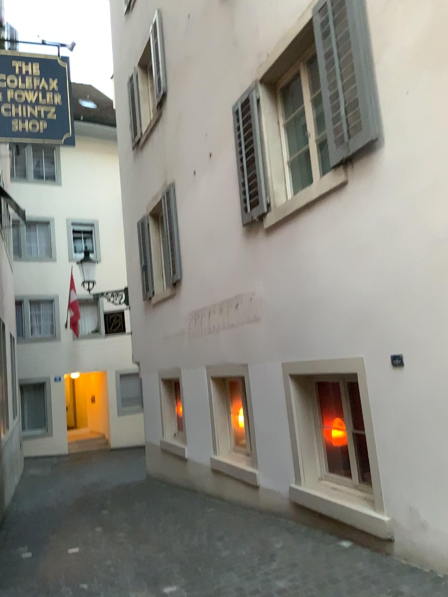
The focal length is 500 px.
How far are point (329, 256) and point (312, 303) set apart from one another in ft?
1.53

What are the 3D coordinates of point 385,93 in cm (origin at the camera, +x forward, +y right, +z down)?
(351, 114, -140)

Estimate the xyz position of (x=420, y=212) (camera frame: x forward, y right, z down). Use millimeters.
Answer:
(3227, 1276, -517)

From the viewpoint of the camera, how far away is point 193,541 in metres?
4.56

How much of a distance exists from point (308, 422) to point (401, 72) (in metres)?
3.08

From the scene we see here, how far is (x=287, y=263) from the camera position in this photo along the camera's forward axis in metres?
4.70

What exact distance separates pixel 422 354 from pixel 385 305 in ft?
1.53

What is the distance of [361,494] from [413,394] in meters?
1.16

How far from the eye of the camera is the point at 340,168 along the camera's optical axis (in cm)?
396

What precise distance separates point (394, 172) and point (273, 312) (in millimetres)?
1918

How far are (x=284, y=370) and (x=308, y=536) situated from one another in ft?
4.77

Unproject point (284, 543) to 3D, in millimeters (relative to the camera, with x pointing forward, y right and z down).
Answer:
(4125, 511, 2081)

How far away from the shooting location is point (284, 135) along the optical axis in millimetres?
4898

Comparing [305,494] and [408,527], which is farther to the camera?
[305,494]

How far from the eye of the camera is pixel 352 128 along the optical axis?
374cm

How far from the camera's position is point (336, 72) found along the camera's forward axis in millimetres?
3854

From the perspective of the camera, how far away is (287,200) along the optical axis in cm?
473

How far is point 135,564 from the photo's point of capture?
4145 mm

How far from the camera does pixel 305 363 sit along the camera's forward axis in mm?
4543
